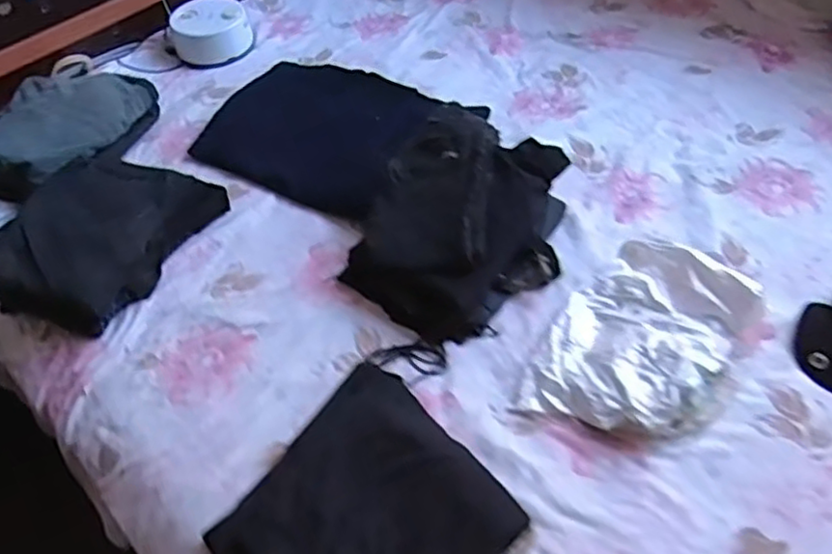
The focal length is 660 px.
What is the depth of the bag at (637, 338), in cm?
98.6
